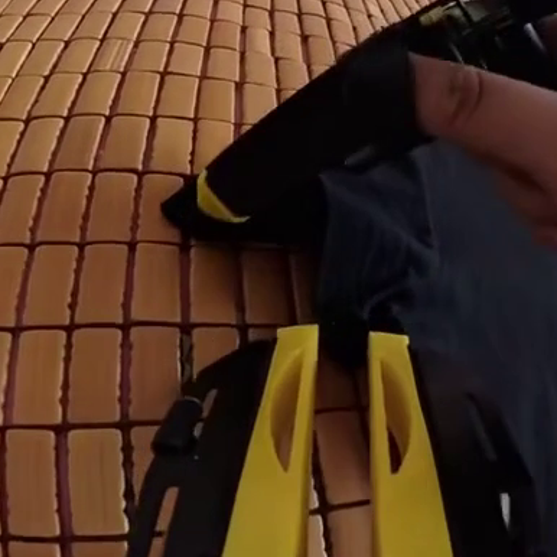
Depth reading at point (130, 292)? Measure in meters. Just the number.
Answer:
0.155
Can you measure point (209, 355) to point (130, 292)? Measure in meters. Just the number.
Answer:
0.040
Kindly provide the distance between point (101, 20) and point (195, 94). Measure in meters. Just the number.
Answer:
0.105
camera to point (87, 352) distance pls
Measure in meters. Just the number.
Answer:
0.140
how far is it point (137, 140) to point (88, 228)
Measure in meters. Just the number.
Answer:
0.054
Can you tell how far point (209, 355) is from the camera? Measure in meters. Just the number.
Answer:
0.150
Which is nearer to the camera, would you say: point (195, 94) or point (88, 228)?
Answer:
point (88, 228)
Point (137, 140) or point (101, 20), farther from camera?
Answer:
point (101, 20)
